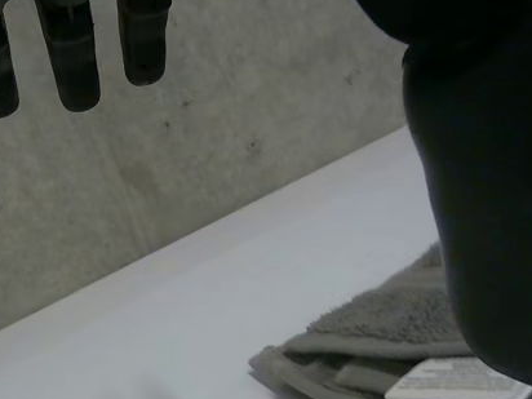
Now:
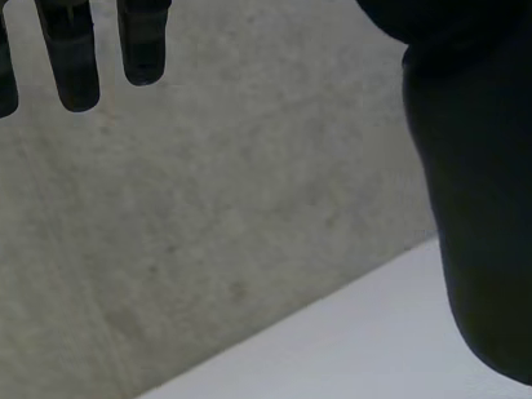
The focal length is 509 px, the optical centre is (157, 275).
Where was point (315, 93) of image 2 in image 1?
out of view
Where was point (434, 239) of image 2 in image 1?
hidden
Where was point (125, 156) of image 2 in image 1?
out of view
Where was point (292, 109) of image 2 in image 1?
out of view
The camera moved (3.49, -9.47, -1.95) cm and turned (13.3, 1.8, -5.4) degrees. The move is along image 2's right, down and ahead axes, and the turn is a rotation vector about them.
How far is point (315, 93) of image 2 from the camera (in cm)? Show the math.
Match in image 1: out of view, so can't triangulate
Depth by eye ≈ 81.3 cm
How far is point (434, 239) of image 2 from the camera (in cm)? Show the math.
Match in image 1: hidden, so can't triangulate
Depth by eye ≈ 88.3 cm
